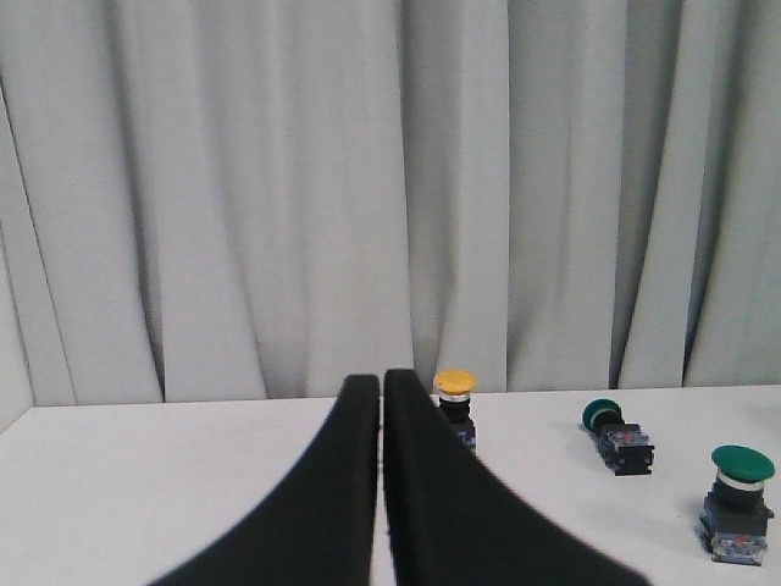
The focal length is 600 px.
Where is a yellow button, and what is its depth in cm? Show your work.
Position in the image: (457, 383)
Edges: (435, 382), (476, 382)
Size in pixels = 476 − 435 = 41 px
Real size ≈ 3.8 cm
Distance = focal length × real size / size in pixels = 600 × 3.8 / 41 = 55.6 cm
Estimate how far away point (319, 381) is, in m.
0.686
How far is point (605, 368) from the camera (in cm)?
69.5
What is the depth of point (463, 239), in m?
0.623
